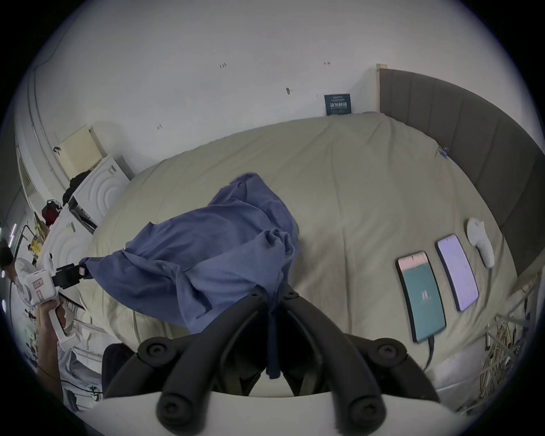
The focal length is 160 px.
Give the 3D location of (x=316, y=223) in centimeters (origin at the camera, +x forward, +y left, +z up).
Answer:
(33.2, -9.3, -1.2)

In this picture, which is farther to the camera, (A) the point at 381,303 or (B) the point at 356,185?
(B) the point at 356,185

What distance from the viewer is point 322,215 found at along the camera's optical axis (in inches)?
13.44

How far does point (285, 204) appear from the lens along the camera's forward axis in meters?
0.387

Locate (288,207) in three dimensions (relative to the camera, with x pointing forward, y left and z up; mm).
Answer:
(380, -37, 26)

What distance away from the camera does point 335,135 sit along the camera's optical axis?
0.572 meters

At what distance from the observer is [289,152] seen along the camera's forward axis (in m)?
0.546

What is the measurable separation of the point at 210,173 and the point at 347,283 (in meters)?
0.590

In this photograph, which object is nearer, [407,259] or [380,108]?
[407,259]

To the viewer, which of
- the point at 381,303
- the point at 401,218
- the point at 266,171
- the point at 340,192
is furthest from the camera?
the point at 266,171

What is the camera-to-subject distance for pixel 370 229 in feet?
0.952

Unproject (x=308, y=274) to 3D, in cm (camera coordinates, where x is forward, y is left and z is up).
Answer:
(27.1, -6.3, -9.9)

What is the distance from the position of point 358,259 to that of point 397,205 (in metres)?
0.172

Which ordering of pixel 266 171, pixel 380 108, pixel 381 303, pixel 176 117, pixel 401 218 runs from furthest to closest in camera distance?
pixel 176 117
pixel 380 108
pixel 266 171
pixel 401 218
pixel 381 303

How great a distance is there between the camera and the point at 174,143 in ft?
3.392

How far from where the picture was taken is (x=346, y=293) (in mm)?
233

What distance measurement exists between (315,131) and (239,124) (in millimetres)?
582

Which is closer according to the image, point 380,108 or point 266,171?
point 266,171

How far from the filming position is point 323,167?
1.464 ft

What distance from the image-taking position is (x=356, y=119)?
2.192ft

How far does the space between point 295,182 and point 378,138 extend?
406 millimetres

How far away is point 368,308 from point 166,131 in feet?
4.848

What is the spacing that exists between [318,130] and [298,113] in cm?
39.0
